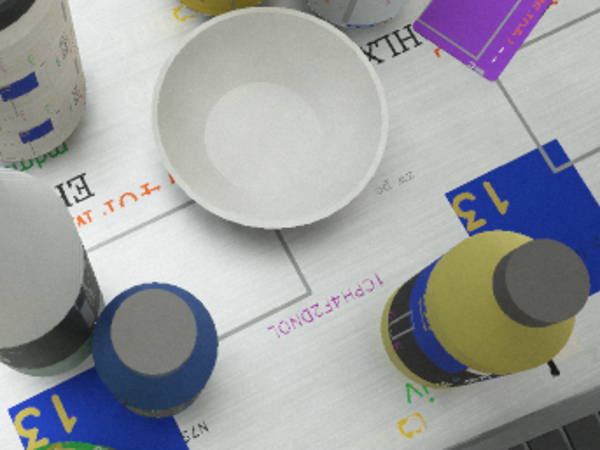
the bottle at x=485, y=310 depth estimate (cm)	33.3
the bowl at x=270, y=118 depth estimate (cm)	45.2
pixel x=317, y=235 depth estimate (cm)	44.3
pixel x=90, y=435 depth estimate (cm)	40.1
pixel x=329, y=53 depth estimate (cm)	44.4
